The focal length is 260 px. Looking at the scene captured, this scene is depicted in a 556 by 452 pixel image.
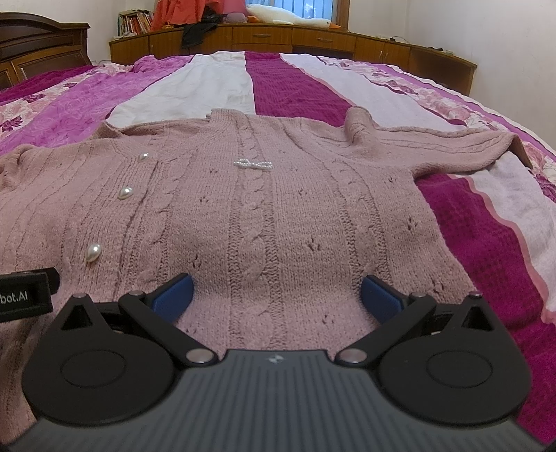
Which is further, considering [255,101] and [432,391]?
[255,101]

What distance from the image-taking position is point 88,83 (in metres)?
0.688

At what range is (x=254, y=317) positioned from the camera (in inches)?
4.79

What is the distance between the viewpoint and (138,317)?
69mm

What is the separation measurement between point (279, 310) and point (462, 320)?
0.086 metres

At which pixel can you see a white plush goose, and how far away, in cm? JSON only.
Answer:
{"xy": [288, 17], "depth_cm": 196.5}

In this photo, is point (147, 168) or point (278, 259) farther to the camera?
point (147, 168)

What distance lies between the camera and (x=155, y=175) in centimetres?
18.3

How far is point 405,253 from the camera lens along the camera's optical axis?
138mm

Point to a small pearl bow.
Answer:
(253, 164)

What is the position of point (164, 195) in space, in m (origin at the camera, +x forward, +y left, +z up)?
(0.162, 0.076, 0.017)

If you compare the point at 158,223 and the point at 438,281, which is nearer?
the point at 438,281

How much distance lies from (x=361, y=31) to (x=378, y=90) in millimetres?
2582

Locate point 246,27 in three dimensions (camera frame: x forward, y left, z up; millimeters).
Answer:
(1845, 285, 1721)

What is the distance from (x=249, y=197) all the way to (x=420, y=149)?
0.218 m

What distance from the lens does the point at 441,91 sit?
0.719 meters

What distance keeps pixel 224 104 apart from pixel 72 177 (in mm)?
260

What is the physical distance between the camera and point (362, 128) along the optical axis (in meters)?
0.293

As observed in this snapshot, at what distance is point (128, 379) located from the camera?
4.3 cm
